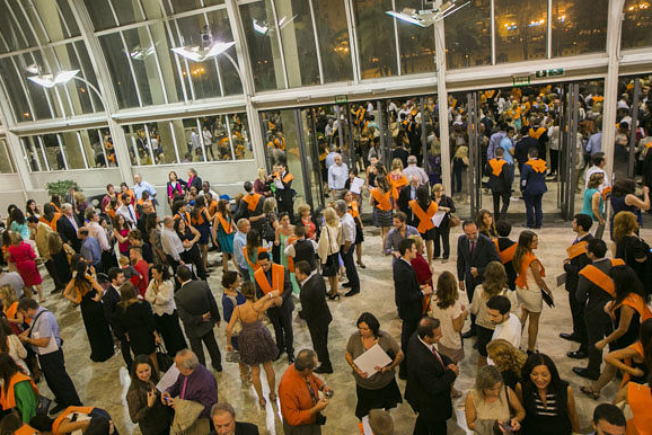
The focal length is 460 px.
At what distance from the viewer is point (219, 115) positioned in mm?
13632

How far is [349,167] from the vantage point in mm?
12469

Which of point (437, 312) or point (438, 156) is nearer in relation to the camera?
point (437, 312)

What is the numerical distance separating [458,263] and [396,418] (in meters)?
2.27

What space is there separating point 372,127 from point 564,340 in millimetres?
9863

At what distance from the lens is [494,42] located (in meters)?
10.8

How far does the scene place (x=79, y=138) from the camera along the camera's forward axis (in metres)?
15.9

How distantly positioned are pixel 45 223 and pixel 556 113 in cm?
1490

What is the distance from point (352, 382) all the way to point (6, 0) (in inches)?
666

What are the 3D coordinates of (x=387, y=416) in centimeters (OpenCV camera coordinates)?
(41, 138, 328)

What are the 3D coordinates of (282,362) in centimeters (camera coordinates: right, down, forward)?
(-67, 211, 671)

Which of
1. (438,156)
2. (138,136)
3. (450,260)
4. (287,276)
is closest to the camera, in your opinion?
(287,276)

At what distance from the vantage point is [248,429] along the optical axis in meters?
3.61

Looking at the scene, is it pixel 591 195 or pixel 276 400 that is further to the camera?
pixel 591 195

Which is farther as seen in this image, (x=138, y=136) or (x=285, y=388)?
(x=138, y=136)

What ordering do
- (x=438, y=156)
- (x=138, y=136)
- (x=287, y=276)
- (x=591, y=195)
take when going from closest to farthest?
(x=287, y=276) → (x=591, y=195) → (x=438, y=156) → (x=138, y=136)

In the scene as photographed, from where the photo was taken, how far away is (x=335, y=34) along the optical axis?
11.9 metres

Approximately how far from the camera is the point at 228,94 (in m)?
13.5

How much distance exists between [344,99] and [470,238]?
674 cm

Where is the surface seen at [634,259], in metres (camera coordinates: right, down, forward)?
(3.55, 0.48, 5.79)

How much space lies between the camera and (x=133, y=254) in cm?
661

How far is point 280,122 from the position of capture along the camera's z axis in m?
13.2

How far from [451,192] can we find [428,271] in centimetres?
738
